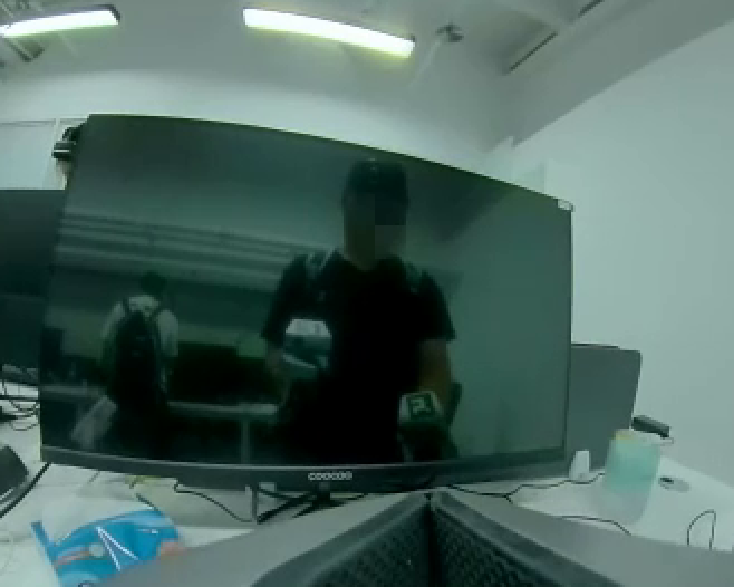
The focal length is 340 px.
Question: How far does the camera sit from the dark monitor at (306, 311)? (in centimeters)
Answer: The dark monitor at (306, 311) sits 34.6 cm from the camera.

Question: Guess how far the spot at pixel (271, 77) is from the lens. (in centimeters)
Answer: The spot at pixel (271, 77) lies at roughly 292.4 cm from the camera.

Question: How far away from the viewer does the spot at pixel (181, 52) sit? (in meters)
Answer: The spot at pixel (181, 52) sits 2.758 m from the camera.

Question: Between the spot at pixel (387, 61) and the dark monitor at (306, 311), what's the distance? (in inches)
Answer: distance from the spot at pixel (387, 61) to the dark monitor at (306, 311) is roughly 141.9 in

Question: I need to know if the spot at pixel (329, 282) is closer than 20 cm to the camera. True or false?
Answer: false

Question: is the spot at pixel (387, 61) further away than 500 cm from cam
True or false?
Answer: false

